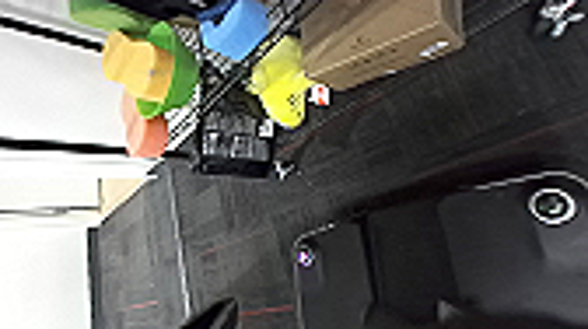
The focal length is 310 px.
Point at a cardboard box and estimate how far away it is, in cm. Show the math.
Location: (369, 36)
Opposite edges: (302, 45), (463, 45)
Size in the image = 463 - 302 = 161 px
Actual size ≈ 35.5 cm
Depth = focal length · actual size / size in the image = 310 · 35.5 / 161 = 68.4 cm
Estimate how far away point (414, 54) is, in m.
0.666
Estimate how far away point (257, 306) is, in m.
1.388
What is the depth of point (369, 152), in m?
1.015
